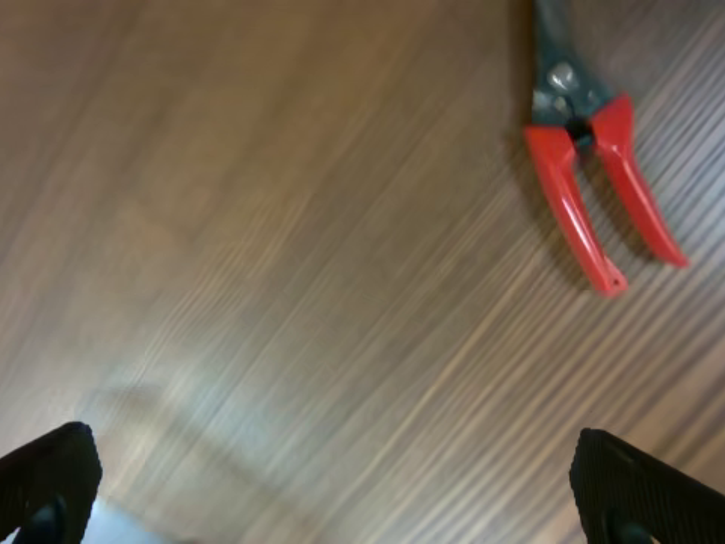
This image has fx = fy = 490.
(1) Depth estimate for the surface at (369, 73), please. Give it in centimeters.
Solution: Around 26.8 centimetres.
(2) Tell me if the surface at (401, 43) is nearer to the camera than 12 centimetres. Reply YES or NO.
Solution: NO
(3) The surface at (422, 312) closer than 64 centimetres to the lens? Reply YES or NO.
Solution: YES
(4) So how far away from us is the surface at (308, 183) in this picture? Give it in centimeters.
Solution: Maybe 28.0 centimetres.
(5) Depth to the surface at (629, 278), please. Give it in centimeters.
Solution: That's 27.4 centimetres.
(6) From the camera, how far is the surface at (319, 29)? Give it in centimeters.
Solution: Looks like 26.7 centimetres.
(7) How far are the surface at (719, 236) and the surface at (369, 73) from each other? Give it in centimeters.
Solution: Just about 20.5 centimetres.
